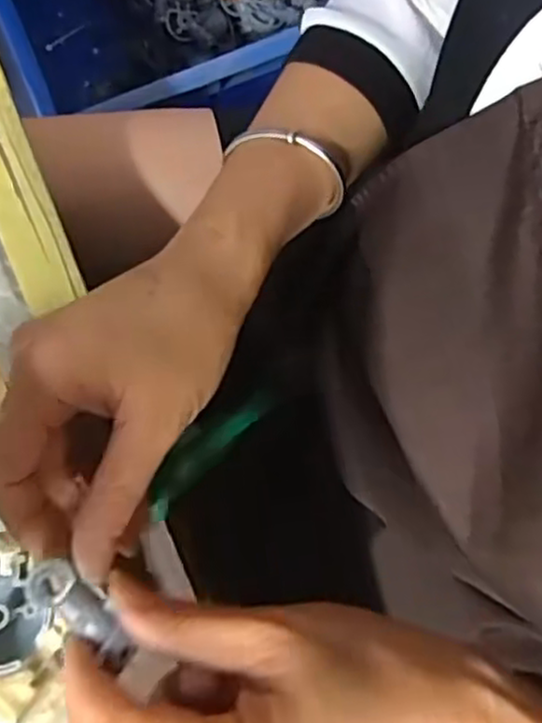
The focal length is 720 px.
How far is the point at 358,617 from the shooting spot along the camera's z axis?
0.267 meters

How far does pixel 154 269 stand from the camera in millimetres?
271

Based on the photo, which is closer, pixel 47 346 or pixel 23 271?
pixel 47 346

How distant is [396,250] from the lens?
28.2cm

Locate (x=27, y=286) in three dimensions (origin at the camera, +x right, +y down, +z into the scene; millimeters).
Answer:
(-129, -40, 373)

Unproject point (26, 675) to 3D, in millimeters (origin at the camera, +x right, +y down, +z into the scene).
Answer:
(-92, 113, 298)

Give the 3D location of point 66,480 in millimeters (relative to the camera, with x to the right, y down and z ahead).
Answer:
(-76, 41, 279)

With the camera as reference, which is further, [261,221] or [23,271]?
[23,271]

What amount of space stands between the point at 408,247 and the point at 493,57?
0.257ft

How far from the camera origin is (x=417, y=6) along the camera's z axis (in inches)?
12.95

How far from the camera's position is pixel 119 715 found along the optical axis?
23.8 centimetres

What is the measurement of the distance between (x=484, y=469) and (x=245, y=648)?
96mm

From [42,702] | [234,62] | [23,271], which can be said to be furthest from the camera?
[234,62]

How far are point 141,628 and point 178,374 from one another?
3.15 inches

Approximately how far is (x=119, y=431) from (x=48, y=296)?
0.143m

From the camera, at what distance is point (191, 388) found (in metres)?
0.267

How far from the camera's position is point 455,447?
27.0 centimetres

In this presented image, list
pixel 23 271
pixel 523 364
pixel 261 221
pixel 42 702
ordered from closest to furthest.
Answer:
pixel 523 364 < pixel 261 221 < pixel 42 702 < pixel 23 271

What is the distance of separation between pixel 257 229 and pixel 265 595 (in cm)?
25.0

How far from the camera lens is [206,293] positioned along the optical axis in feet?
0.867

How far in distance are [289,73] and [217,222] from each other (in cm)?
10.3

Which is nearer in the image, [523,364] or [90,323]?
[523,364]

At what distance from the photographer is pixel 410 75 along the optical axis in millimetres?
334
